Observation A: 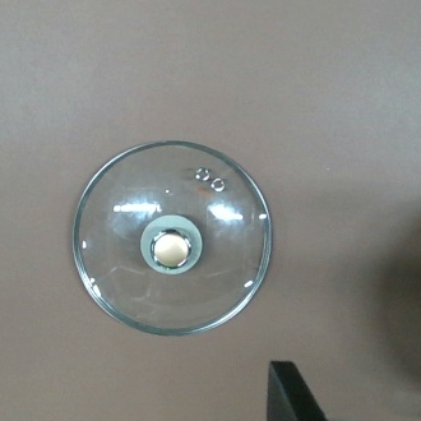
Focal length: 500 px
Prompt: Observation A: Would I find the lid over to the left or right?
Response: Left

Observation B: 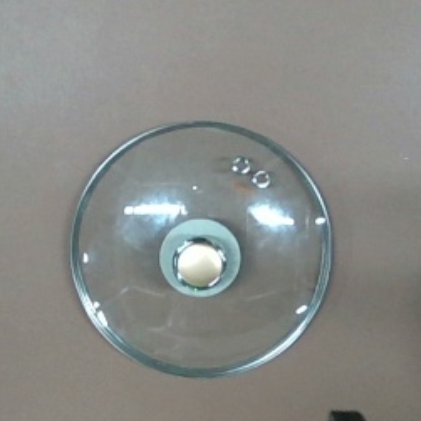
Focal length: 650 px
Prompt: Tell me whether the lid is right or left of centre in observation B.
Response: Left

